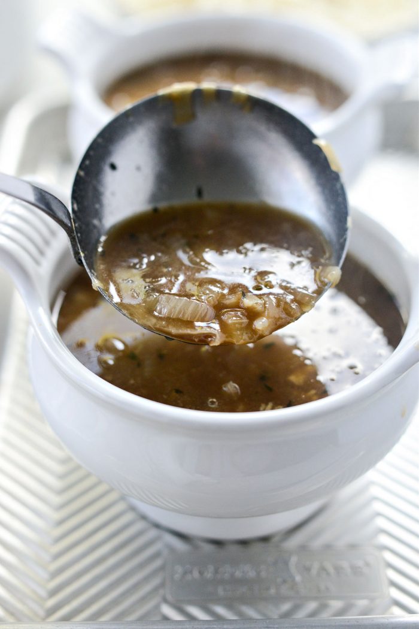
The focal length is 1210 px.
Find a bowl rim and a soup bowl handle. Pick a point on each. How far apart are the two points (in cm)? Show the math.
Bowl rim: at (206, 20), depth ≈ 53.9 cm
Soup bowl handle: at (75, 38), depth ≈ 50.7 cm
Gap in the image plane ≈ 5.7 cm
Depth gap = 53.9 − 50.7 = 3.2 cm
Straight-line distance = √(gap in the image plane² + depth gap²) = √(5.7² + 3.2²) = 6.5 cm
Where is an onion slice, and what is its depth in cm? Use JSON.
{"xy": [183, 308], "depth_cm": 36.1}
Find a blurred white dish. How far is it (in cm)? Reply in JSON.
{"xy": [228, 35], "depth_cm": 54.3}
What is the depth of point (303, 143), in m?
0.396
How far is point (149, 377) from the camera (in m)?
0.365
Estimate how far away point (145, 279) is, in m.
0.372
